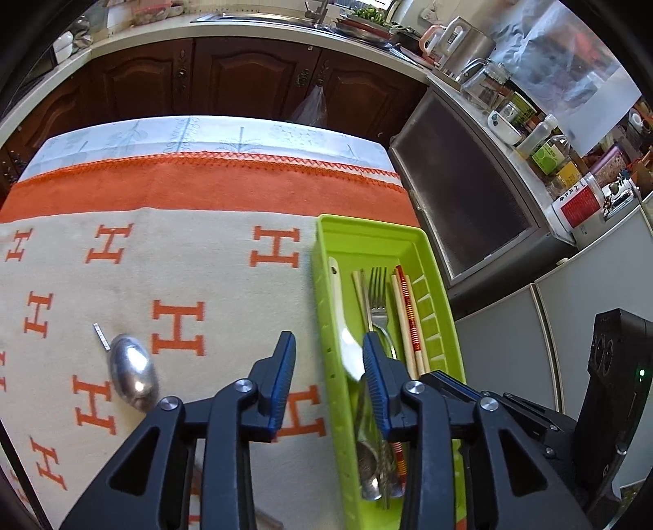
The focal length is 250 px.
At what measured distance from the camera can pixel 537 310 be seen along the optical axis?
391 millimetres

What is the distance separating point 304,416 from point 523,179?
1.877 ft

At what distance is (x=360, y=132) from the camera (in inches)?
32.21

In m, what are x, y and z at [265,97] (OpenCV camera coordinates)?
(-0.187, -0.558, 0.620)

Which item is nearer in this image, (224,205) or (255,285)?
(255,285)

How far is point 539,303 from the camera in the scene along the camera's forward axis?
1.284ft

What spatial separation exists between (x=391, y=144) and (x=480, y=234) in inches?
21.36

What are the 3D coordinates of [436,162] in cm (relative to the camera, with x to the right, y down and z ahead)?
(33.5, -34.3, 64.6)

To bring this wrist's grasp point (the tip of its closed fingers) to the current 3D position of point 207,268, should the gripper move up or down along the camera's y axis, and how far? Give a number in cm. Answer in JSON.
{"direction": "up", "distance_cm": 4.1}

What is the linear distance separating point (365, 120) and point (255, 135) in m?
0.635

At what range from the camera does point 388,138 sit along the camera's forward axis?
33.78 inches

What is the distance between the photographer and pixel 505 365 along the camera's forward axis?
1.491 feet

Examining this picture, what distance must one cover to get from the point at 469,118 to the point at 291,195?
1.865 ft

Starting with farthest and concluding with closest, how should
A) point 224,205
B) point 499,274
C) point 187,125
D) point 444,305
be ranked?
point 499,274
point 187,125
point 224,205
point 444,305

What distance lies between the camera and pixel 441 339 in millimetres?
211

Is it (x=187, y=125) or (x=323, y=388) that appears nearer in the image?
(x=323, y=388)

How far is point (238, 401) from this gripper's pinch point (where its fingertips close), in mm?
66

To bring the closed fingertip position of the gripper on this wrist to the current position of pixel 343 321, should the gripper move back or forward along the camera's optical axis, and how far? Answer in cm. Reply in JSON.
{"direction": "forward", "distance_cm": 8.4}

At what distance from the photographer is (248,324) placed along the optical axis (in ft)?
0.639

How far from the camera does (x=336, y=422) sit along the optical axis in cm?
16.6

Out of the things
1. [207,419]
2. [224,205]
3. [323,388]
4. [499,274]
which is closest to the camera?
[207,419]

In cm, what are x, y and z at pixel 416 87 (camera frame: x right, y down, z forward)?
(31.2, -64.4, 62.9)

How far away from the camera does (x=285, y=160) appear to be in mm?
294

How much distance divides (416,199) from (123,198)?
0.725 meters

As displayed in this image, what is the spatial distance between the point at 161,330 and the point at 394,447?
214mm

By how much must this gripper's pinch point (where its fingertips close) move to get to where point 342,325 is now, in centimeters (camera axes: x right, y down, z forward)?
(1.5, 0.7, 8.0)

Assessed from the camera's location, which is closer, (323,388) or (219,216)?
(323,388)
